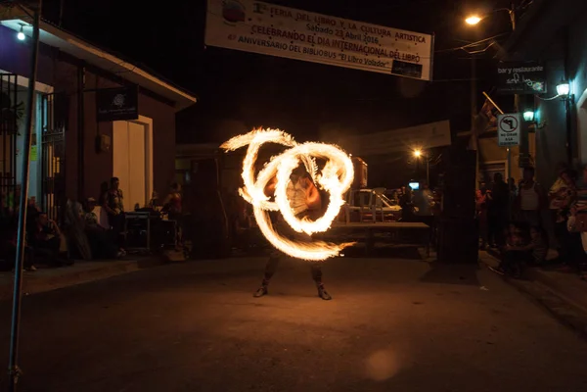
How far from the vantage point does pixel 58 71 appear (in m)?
14.7

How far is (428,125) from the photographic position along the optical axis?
37.4 meters

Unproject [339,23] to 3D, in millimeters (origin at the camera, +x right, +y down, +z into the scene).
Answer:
(1091, -4056, 14070)

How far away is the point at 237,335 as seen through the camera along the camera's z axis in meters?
6.68

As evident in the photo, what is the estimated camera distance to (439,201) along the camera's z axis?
17469 millimetres

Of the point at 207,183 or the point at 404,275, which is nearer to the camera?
the point at 404,275

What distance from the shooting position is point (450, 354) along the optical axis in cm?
595

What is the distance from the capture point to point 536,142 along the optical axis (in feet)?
56.1

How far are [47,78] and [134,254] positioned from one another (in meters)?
4.70

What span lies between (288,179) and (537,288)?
183 inches

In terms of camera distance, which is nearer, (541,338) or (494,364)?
(494,364)

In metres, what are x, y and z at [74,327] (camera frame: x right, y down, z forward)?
(-2.61, 1.57, 7.14)

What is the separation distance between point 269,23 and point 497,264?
7.59m

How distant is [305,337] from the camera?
259 inches

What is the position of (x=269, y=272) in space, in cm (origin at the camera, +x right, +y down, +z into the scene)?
(-37, 119, 926)

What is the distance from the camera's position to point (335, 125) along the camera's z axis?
145ft

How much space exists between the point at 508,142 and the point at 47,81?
1157 centimetres

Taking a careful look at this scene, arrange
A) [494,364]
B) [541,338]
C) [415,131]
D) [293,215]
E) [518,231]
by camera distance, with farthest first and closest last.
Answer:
[415,131] > [518,231] > [293,215] > [541,338] > [494,364]

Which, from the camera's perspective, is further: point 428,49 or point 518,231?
point 428,49

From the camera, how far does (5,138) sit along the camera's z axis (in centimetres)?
1295

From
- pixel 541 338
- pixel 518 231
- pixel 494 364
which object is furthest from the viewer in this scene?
pixel 518 231

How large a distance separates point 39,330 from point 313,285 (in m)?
4.72

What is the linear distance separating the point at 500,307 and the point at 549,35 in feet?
31.9
